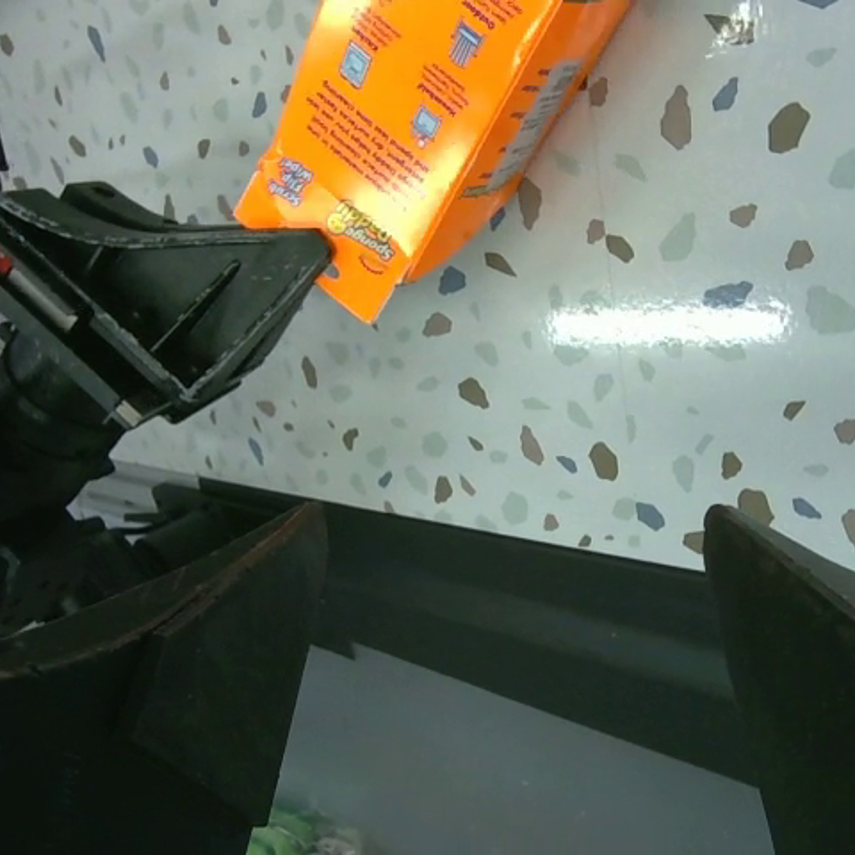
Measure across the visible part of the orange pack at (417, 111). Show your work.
Physical size ≈ 8.8 cm
Edge pixels: (308, 43), (521, 176)
Size in the image = sqrt((521 - 308)^2 + (176 - 43)^2) = 251 px
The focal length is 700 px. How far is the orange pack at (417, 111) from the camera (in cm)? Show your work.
Depth = focal length * physical size / size in the image = 700 * 8.8 / 251 = 24.5 cm
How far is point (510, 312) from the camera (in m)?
0.324
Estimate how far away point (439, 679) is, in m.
0.458
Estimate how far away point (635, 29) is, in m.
0.247
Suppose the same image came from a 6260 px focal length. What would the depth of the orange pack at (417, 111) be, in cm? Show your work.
Depth = focal length * physical size / size in the image = 6260 * 8.8 / 251 = 219.5 cm
